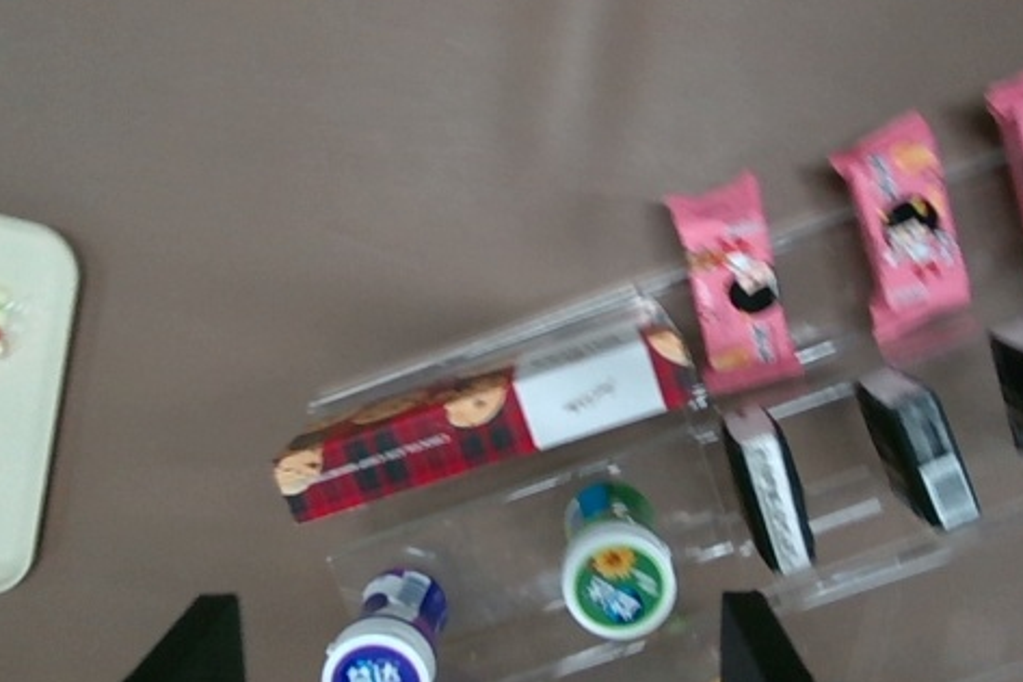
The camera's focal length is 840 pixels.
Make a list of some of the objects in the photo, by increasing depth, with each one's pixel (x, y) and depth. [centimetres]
1. small black box: [907, 423]; 41.5 cm
2. small black box: [768, 486]; 42.3 cm
3. red plaid cookie box: [578, 388]; 45.1 cm
4. pink snack packet: [896, 182]; 48.0 cm
5. pink snack packet: [723, 232]; 48.5 cm

